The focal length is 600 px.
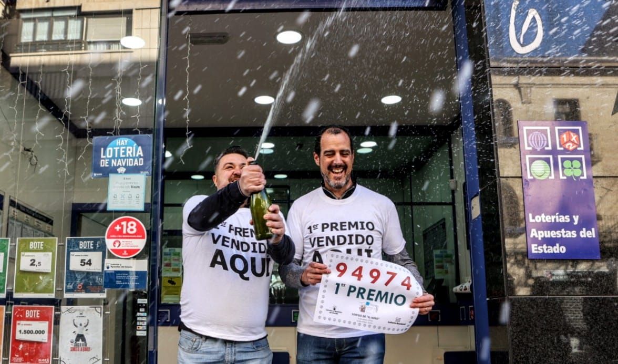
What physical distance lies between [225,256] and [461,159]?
6.70 meters

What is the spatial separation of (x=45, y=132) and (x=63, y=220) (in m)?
0.72

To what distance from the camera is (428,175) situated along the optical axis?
9.98 meters

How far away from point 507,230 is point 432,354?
3098 millimetres

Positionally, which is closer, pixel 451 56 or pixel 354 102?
pixel 451 56

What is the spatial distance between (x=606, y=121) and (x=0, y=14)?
4.52 metres

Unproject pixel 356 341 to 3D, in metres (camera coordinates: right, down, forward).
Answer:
(0.24, 0.83, 3.12)

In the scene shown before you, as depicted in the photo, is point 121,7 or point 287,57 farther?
point 287,57

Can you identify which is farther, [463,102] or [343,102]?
[343,102]

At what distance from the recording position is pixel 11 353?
13.5 feet

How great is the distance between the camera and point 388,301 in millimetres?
3104

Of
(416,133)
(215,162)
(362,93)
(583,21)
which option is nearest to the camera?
(215,162)

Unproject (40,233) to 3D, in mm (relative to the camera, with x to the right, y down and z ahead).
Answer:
(-1905, 365, 4250)

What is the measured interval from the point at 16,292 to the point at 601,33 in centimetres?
440

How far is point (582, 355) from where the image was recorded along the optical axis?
12.0ft

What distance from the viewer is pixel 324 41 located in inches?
255

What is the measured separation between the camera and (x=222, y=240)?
307 centimetres

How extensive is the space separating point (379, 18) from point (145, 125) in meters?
2.63

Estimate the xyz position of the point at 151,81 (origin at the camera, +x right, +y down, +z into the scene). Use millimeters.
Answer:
(-1184, -756, 4496)

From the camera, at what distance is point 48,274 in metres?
4.15

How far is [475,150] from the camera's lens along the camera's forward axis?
412cm

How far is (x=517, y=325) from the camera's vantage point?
144 inches

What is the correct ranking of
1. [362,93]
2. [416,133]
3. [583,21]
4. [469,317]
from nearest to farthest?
[583,21]
[469,317]
[362,93]
[416,133]
